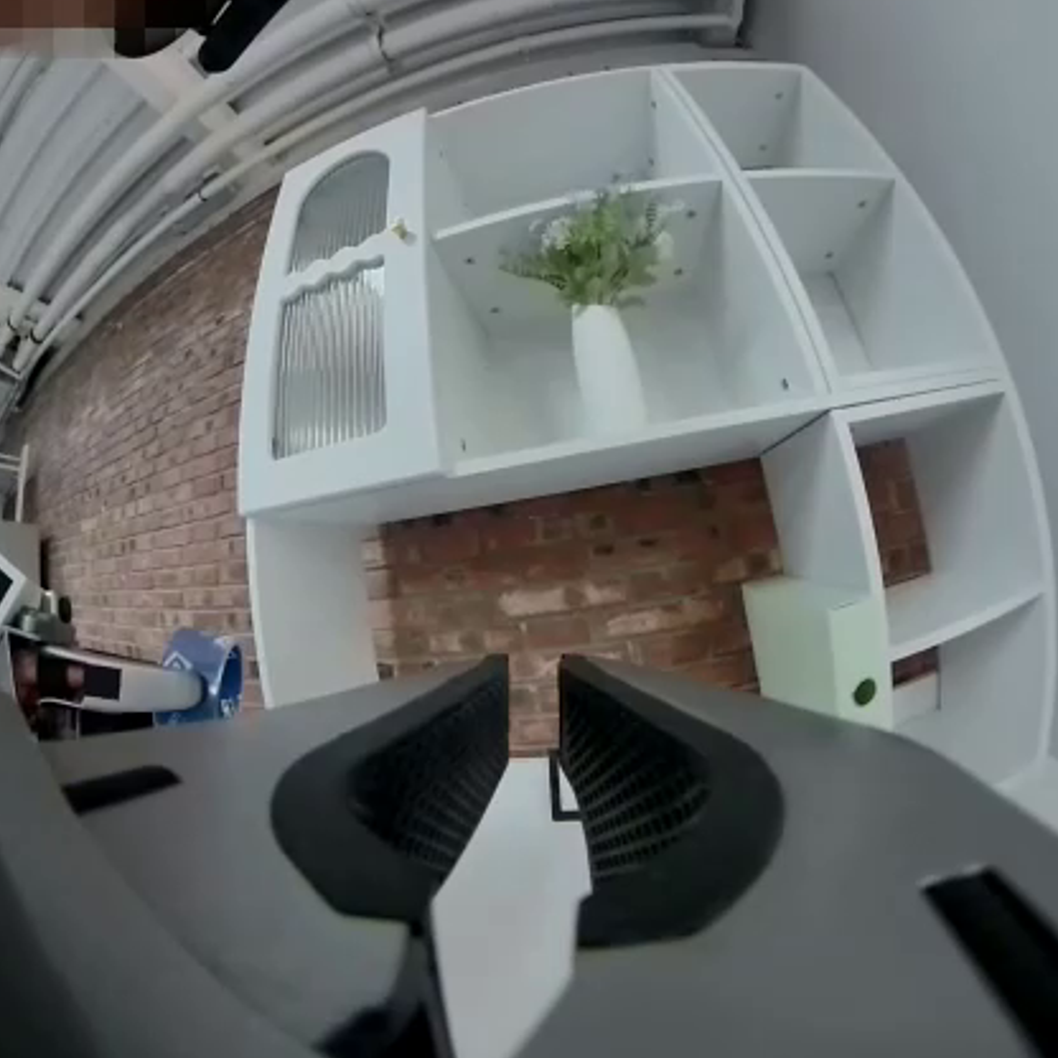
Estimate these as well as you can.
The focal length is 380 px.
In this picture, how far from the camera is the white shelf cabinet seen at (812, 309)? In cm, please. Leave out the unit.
35.1
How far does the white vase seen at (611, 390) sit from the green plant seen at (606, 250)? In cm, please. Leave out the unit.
17.0
